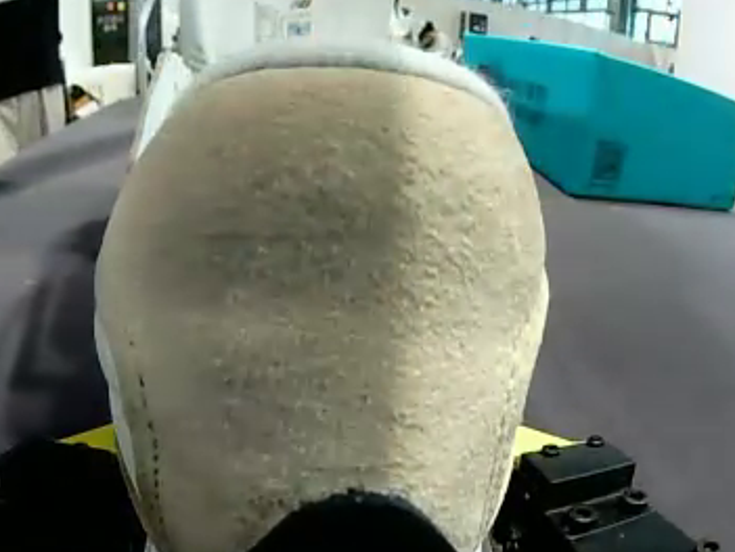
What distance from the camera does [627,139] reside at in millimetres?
363

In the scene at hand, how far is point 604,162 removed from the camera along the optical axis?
1.227 ft

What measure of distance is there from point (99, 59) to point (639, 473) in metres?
5.13

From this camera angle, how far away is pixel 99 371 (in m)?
0.16

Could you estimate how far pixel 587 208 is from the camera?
372 millimetres

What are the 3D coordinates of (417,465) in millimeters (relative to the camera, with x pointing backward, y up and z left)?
(-56, -26, -7)

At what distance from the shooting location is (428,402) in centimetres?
5.7

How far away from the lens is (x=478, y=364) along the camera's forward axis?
0.200 ft

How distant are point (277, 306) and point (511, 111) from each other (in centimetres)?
51.9

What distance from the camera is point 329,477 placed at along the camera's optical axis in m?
0.05

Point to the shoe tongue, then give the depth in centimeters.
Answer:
(294, 15), 13.9 centimeters

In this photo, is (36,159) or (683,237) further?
(36,159)

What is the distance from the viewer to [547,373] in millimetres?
184

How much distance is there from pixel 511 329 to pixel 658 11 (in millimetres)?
6964

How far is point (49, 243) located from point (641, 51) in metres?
6.87

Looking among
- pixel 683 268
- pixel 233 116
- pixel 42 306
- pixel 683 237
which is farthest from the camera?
pixel 683 237

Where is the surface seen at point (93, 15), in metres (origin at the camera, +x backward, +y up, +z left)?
(-3.414, 2.785, 2.850)

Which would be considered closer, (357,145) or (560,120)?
(357,145)
